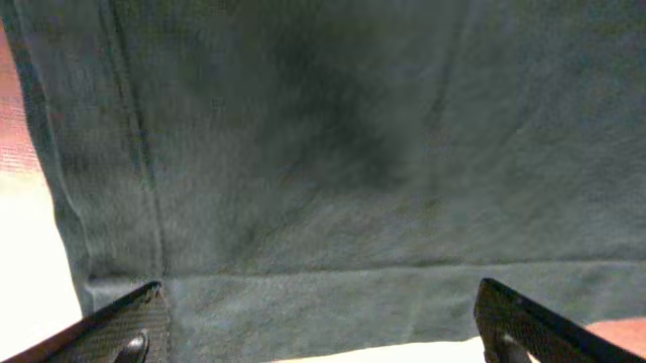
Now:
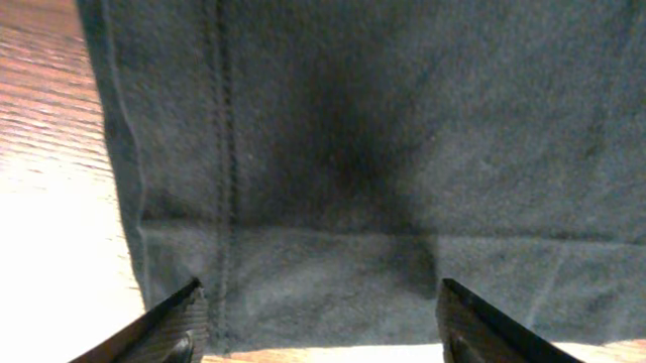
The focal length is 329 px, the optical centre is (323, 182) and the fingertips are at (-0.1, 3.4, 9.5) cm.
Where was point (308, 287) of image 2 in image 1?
[231, 318]
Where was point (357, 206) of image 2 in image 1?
[261, 255]
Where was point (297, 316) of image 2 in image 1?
[225, 341]
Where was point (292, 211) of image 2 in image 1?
[210, 262]
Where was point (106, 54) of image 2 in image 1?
[53, 164]
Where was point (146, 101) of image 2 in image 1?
[88, 193]
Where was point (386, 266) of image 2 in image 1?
[292, 297]
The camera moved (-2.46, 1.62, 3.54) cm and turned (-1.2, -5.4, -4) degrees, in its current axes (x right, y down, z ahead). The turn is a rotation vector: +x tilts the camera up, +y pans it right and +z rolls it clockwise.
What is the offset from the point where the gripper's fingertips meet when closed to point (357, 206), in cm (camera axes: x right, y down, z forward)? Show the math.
In image 1: (261, 255)
Lens distortion: small
Without the rotation = (261, 255) rotated by (1.2, 5.4, 4) degrees = (288, 244)
Shift in x = 288 - 357 = -69 px
Pixels from centre = 288 - 323 = -35 px
Depth = (focal length * move right - pixels from centre * move ahead) / shift = (329 * (-2.46) - (-35) * 3.54) / (-69) = (-809.34 - (-123.9)) / (-69) = -685.44 / (-69) = 9.9 cm
Right of the camera = (x - centre x) * depth / focal length = (357 - 323) * 9.9 / 329 = 1.0 cm
Down from the camera = (y - centre y) * depth / focal length = (206 - 182) * 9.9 / 329 = 0.7 cm
From the fingertips = (right, down, depth) - fingertips = (1.0, 0.7, 9.9) - (-0.1, 3.4, 9.5) = (1.1, -2.7, 0.4) cm
Would closing now pinch that exact spot? no
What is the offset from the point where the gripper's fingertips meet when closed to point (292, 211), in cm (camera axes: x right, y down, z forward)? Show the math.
In image 1: (210, 262)
Lens distortion: small
Without the rotation = (210, 262) rotated by (1.2, 5.4, 4) degrees = (239, 246)
Shift in x = 239 - 292 = -53 px
Pixels from centre = 239 - 323 = -84 px
Depth = (focal length * move right - pixels from centre * move ahead) / shift = (329 * (-2.46) - (-84) * 3.54) / (-53) = (-809.34 - (-297.36)) / (-53) = -511.98 / (-53) = 9.7 cm
Right of the camera = (x - centre x) * depth / focal length = (292 - 323) * 9.7 / 329 = -0.9 cm
Down from the camera = (y - centre y) * depth / focal length = (211 - 182) * 9.7 / 329 = 0.9 cm
From the fingertips = (right, down, depth) - fingertips = (-0.9, 0.9, 9.7) - (-0.1, 3.4, 9.5) = (-0.8, -2.5, 0.2) cm
Would closing now pinch that exact spot? no
